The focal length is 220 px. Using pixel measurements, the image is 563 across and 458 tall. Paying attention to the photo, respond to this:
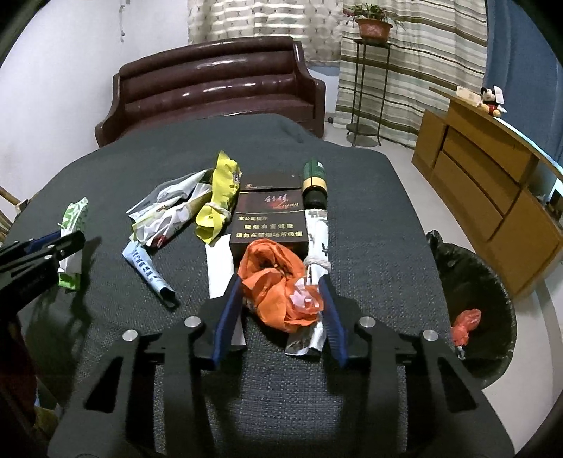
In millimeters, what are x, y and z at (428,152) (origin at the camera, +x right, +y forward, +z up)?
(1027, 1195, 532)

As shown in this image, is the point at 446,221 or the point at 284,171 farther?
the point at 446,221

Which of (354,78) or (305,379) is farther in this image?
(354,78)

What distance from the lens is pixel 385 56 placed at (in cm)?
119.7

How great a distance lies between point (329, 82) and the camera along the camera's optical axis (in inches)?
69.12

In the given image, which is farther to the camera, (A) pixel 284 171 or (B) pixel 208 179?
(A) pixel 284 171

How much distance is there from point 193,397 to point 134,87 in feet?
7.407

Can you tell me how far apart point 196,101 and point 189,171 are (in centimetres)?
174.7

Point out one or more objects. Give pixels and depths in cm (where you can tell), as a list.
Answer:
- bin (474, 310)
- yellow wrapper (219, 201): 18.3 cm
- dark box (269, 220): 15.7 cm
- green-capped tube (315, 183): 19.0 cm

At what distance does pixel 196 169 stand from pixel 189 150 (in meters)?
0.076

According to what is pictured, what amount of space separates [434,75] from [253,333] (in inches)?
79.65

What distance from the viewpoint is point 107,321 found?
11.2cm

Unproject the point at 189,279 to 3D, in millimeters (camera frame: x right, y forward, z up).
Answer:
(-67, 145, -37)

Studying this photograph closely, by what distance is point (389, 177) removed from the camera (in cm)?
23.7

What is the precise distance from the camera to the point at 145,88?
1.368 meters

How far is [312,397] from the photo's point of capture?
88 mm

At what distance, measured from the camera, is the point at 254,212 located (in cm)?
16.3

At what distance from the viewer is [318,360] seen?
0.104 metres
